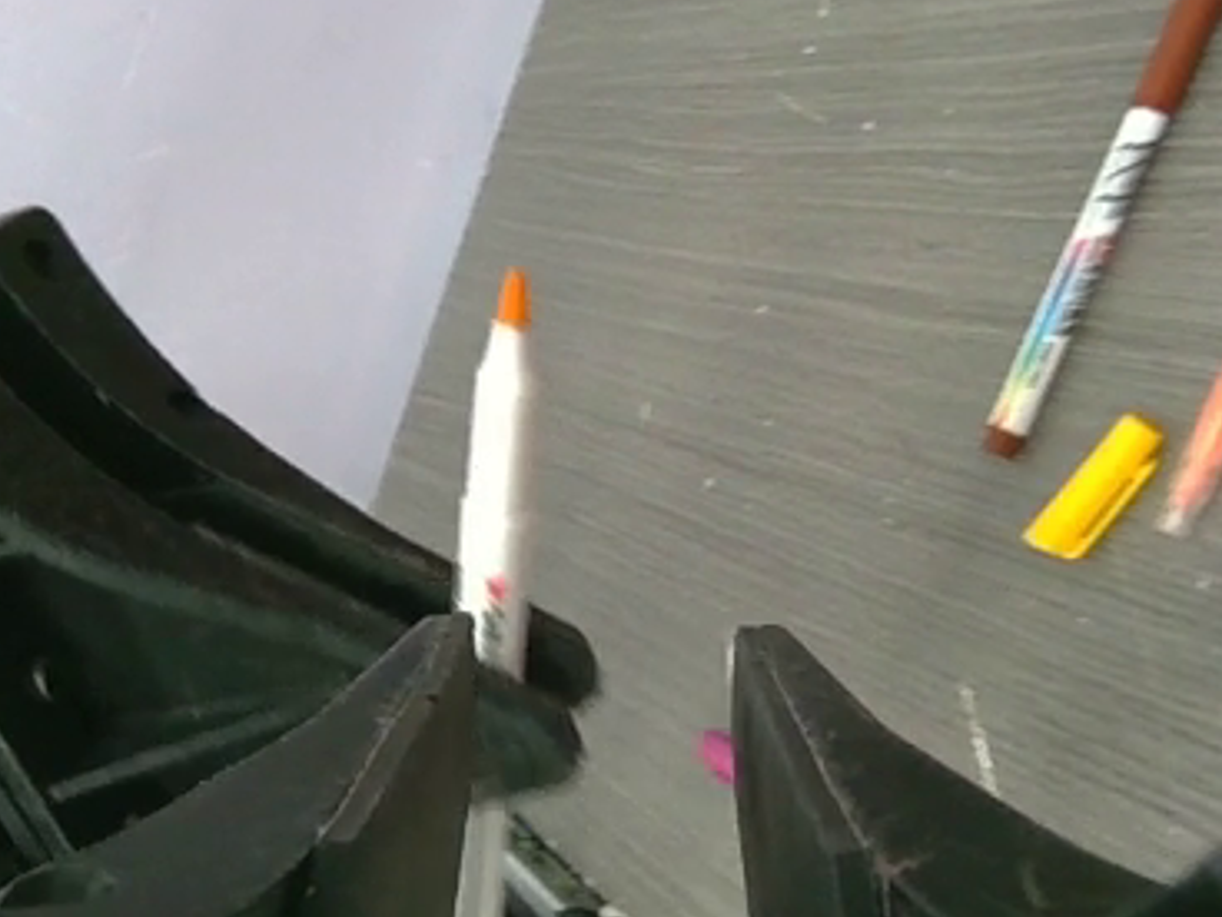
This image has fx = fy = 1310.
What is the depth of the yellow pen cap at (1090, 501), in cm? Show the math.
Actual size ~ 4.0 cm
Edge pixels: (1046, 554), (1151, 430)
Apparent size = sqrt((1151 - 1046)**2 + (554 - 430)**2) = 162 px
Depth = focal length * actual size / apparent size = 1310 * 4.0 / 162 = 32.3 cm
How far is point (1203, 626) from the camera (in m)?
0.306
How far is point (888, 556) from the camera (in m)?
0.393
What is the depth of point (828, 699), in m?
0.116
